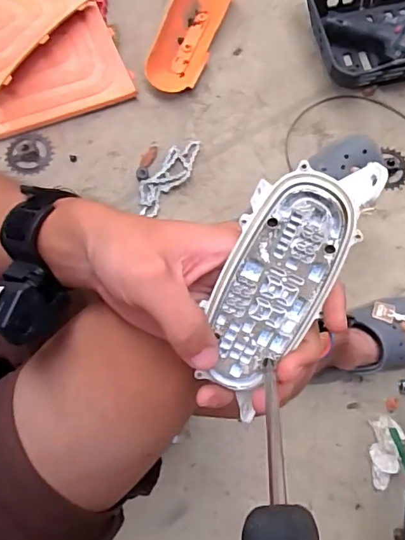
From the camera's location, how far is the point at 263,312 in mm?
248

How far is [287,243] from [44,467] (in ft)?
0.745

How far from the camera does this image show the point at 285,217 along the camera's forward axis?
0.227 meters

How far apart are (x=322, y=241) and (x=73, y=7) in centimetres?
92.2

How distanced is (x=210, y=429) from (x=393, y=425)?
0.299 metres

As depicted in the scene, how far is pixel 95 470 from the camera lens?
1.107 feet

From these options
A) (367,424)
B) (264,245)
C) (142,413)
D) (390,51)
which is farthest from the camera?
(390,51)

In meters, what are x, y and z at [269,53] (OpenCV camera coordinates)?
(0.144, -0.459, 0.970)

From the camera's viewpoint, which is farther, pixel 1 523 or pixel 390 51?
pixel 390 51

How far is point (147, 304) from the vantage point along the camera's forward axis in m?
0.239

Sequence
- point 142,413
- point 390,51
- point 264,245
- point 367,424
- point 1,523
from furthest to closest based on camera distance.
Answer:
point 390,51 → point 367,424 → point 1,523 → point 142,413 → point 264,245

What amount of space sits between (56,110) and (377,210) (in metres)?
0.646

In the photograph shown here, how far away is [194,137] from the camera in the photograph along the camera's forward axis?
0.925 meters

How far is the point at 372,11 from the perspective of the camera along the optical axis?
3.141 ft

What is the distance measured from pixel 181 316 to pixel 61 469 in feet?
0.548

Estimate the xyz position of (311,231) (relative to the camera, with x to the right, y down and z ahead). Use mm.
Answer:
(53, -19, 228)

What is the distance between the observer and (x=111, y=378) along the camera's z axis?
1.047 feet

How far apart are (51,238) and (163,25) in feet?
2.661

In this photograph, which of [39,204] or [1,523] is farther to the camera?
[1,523]

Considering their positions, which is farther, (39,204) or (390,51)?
(390,51)

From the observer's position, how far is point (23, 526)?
13.98 inches

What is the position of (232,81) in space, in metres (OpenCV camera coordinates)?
(0.064, -0.390, 0.956)

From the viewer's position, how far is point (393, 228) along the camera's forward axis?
87.2 centimetres
